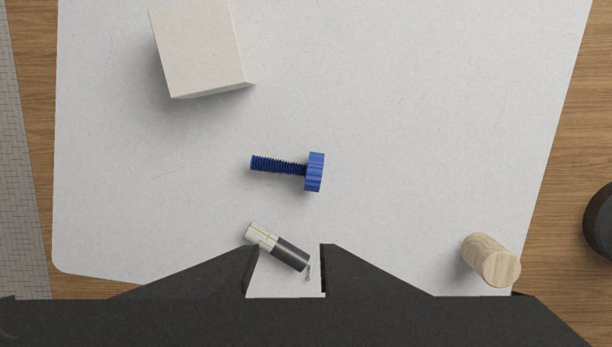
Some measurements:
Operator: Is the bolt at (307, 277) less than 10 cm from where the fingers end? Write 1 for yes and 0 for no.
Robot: 0
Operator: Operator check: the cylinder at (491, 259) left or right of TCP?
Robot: Right.
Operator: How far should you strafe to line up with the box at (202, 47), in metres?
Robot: Left 0.081 m.
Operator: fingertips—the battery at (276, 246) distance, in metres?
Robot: Roughly 0.242 m.
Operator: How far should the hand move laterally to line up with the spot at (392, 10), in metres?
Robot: Right 0.084 m.
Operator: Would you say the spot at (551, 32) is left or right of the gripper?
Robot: Right.
